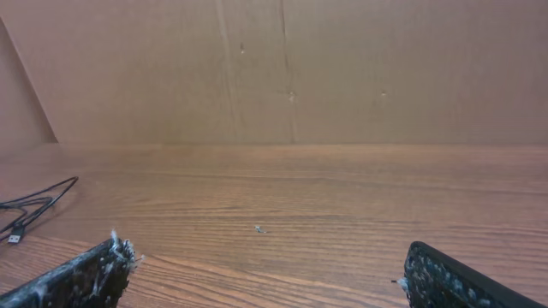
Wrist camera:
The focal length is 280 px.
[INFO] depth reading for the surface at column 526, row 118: 50 centimeters
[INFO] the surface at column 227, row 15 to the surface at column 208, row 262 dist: 49 centimeters
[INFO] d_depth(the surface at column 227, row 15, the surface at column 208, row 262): 23 centimeters
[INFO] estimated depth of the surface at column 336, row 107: 60 centimeters
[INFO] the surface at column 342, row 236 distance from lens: 36 centimeters
